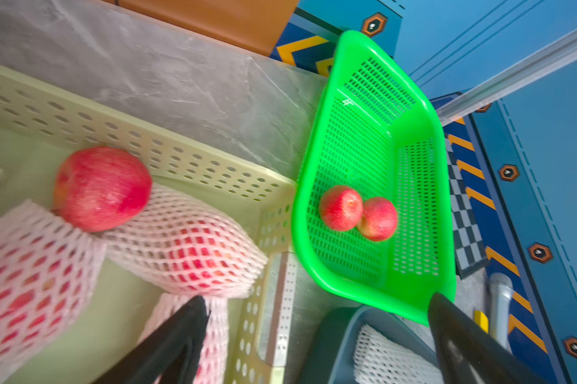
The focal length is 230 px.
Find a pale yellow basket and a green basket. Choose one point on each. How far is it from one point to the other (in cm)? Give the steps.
Pale yellow basket: pixel (53, 122), depth ≈ 16.7 cm
Green basket: pixel (377, 149), depth ≈ 46.2 cm
Gap across the image ≈ 31.4 cm
Depth gap = 46.2 − 16.7 = 29.5 cm
Distance = √(gap across the image² + depth gap²) = √(31.4² + 29.5²) = 43.1 cm
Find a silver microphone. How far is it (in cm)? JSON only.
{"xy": [502, 290], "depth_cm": 53.6}
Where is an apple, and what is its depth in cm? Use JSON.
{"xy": [103, 182], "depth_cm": 16.3}
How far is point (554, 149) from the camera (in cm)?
54.5
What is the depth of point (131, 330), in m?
0.190
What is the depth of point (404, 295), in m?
0.339
